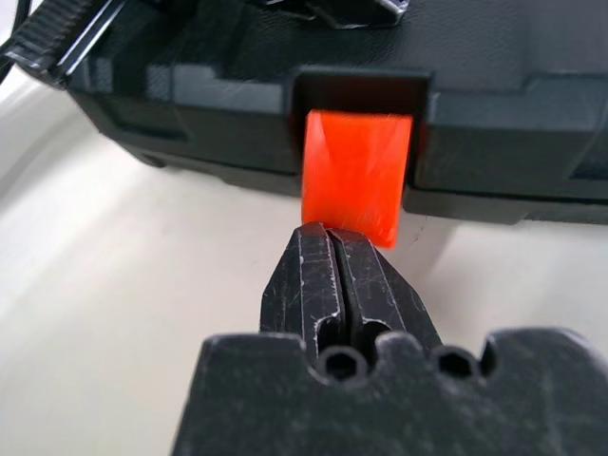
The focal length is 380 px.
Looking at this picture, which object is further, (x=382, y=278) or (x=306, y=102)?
(x=306, y=102)

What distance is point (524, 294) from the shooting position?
11.8 cm

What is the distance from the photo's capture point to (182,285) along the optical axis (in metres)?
0.149

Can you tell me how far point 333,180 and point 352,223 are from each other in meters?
0.012

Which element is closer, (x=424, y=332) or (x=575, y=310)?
(x=424, y=332)

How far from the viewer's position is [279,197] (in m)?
0.154

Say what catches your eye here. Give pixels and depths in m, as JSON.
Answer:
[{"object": "orange latch", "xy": [356, 173], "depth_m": 0.096}]

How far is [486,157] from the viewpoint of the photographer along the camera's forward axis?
0.100 meters

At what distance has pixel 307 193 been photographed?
10.1cm

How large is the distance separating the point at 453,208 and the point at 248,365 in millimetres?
92

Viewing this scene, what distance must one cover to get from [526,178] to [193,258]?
0.120m

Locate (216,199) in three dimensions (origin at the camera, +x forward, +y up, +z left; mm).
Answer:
(161, 12, 36)

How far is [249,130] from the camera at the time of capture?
0.116m

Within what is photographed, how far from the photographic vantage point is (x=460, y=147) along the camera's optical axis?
9.9 centimetres

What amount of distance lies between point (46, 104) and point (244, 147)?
167mm

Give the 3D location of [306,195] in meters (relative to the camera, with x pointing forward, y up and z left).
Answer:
(0.101, 0.008, -0.002)

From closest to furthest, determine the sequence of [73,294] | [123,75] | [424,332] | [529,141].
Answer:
[424,332], [529,141], [123,75], [73,294]

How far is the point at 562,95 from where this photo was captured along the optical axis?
0.088 metres
